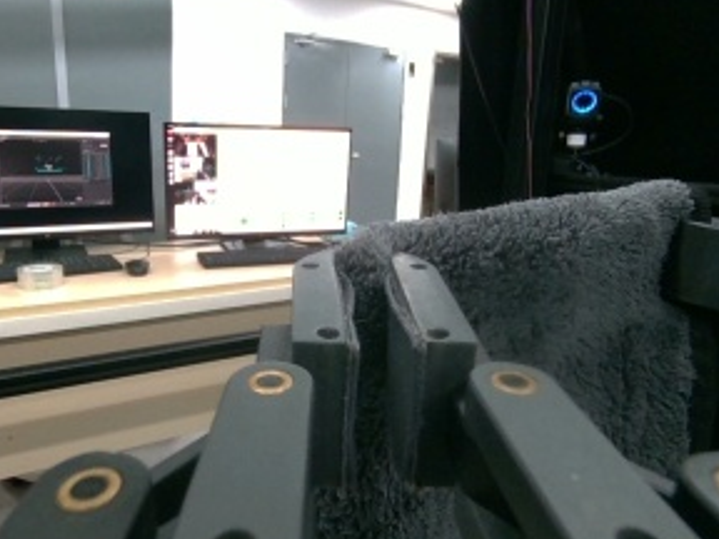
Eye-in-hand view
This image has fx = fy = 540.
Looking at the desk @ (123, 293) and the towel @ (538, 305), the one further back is the desk.
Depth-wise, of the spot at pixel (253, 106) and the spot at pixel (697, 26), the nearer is the spot at pixel (697, 26).
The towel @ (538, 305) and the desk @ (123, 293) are 1.25 m apart.
